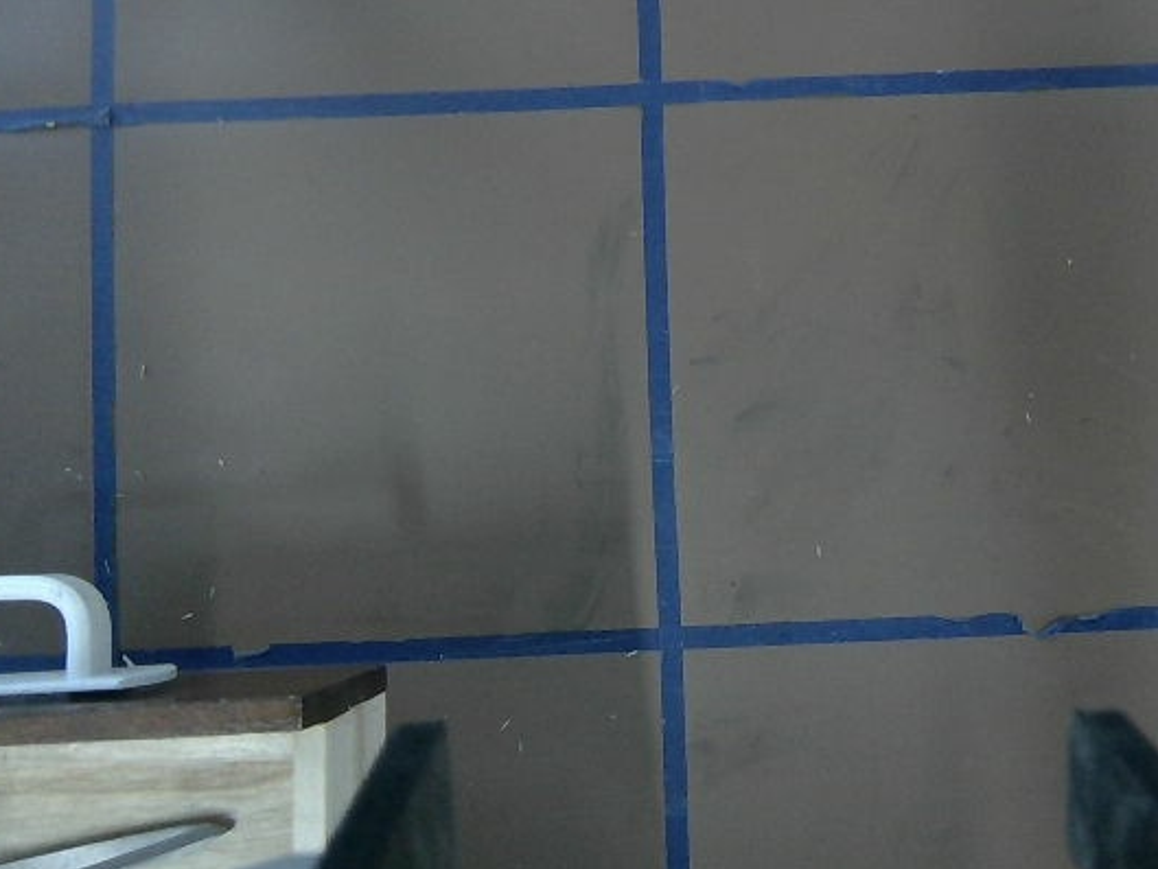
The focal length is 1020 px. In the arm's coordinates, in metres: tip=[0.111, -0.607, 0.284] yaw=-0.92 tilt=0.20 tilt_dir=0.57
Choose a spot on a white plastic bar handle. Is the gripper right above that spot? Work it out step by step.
White plastic bar handle: at (82, 605)
Going straight down, the gripper lands at: (700, 566)
Gap right in the picture ≈ -0.188 m
Gap up in the picture ≈ 0.005 m (measured in the arm's xy plane; from this camera angle, the point appears below the landing spot)
Picture right, in the arm's axes = (cos(yaw), sin(yaw)) = (cos(-0.92), sin(-0.92)) = (0.606, -0.796)
Picture up, in the arm's axes = (-sin(yaw), cos(yaw)) = (0.796, 0.606)
Move = gap right × picture right + gap up × picture up = -0.188 × (0.606, -0.796) + 0.005 × (0.796, 0.606) = (-0.110, 0.153) m
Target = tip + move = (0.111, -0.607) + (-0.110, 0.153) = (0.001, -0.454) m
Length of the move = √((-0.110)² + 0.153²) = 0.188 m
Lined up (within 0.02 m)? 0.188 ≥ 0.02, so no
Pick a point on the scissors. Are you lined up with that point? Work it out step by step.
Scissors: at (99, 852)
Going straight down, the gripper lands at: (700, 566)
Gap right in the picture ≈ -0.197 m
Gap up in the picture ≈ -0.077 m
Picture right, in the arm's axes = (cos(yaw), sin(yaw)) = (cos(-0.92), sin(-0.92)) = (0.606, -0.796)
Picture up, in the arm's axes = (-sin(yaw), cos(yaw)) = (0.796, 0.606)
Move = gap right × picture right + gap up × picture up = -0.197 × (0.606, -0.796) + (-0.077) × (0.796, 0.606) = (-0.181, 0.110) m
Target = tip + move = (0.111, -0.607) + (-0.181, 0.110) = (-0.070, -0.497) m
Length of the move = √((-0.181)² + 0.110²) = 0.212 m
Lined up (within 0.02 m)? 0.212 ≥ 0.02, so no
